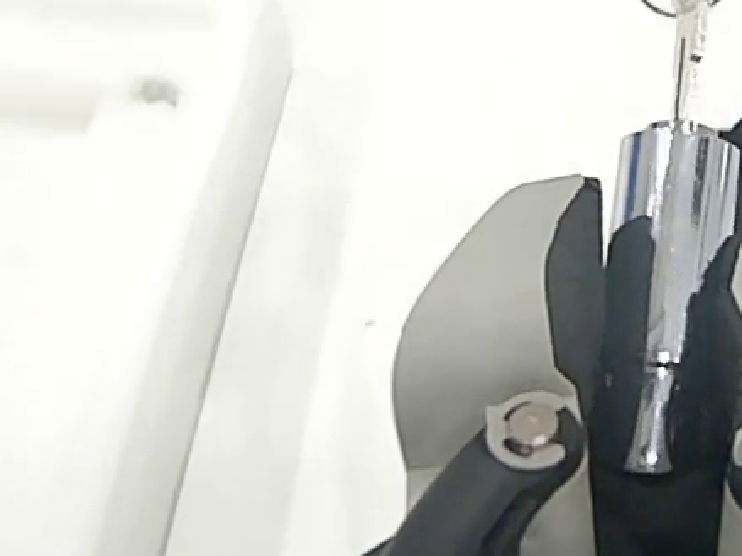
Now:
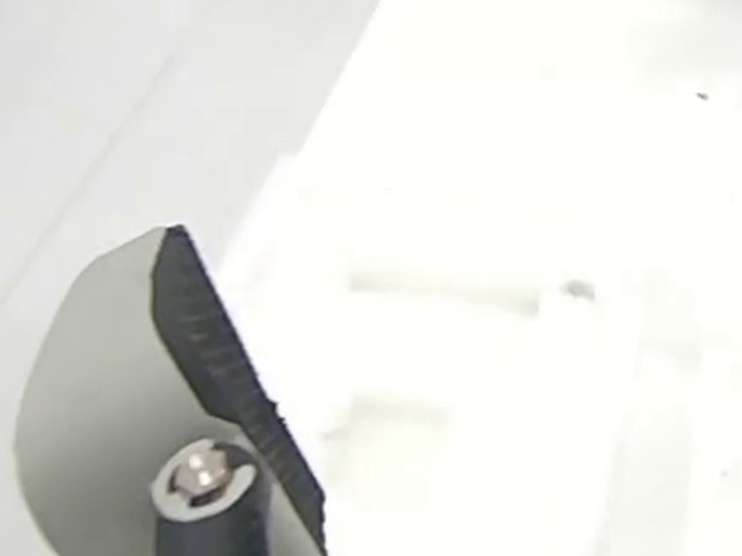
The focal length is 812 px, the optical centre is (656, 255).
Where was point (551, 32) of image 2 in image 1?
out of view
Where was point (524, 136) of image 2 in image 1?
out of view
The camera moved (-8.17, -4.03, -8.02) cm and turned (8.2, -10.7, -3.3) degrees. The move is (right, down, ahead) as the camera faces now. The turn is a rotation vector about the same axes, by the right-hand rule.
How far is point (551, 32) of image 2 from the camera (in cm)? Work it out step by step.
Same point in image 1: out of view, so can't triangulate
Depth ≈ 56.9 cm
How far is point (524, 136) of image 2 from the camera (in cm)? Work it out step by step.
Same point in image 1: out of view, so can't triangulate
Depth ≈ 50.4 cm
